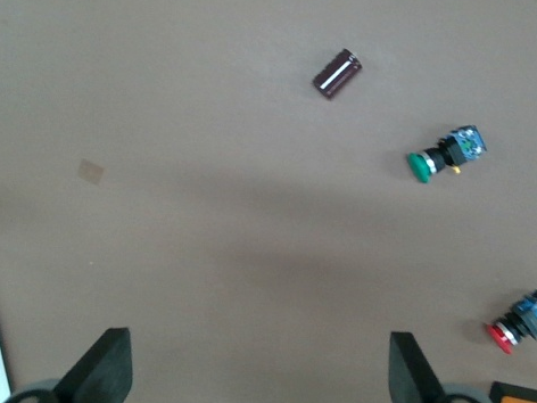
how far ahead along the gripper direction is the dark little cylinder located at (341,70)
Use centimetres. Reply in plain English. Only counting the approach direction, the dark little cylinder located at (341,70) is forward of the fingertip plane by 33.5 centimetres.
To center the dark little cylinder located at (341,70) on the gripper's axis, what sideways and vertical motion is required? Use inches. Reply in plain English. In gripper coordinates, pointing the fingers straight at the dark little cylinder located at (341,70) calls for a shift of 2.6 inches to the right and 5.6 inches up.
